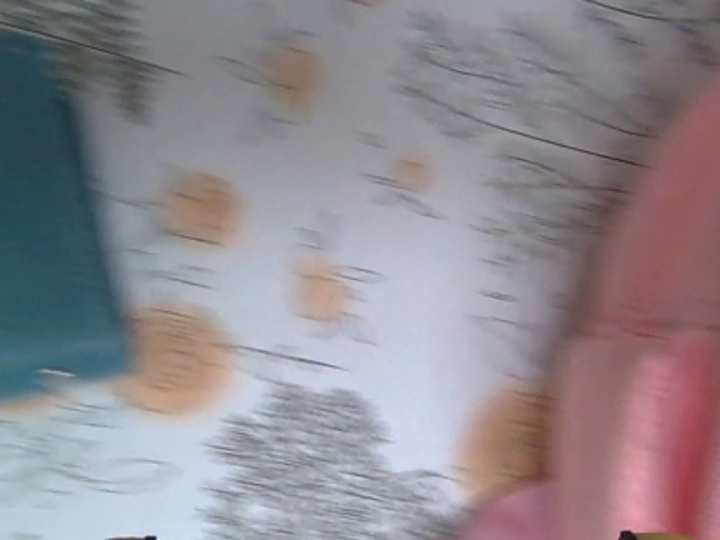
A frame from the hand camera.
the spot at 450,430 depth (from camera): 20.1 centimeters
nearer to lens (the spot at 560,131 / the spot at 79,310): The spot at 79,310
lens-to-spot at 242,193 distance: 18.7 centimeters
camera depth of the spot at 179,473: 18.2 centimeters
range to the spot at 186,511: 18.3 centimeters
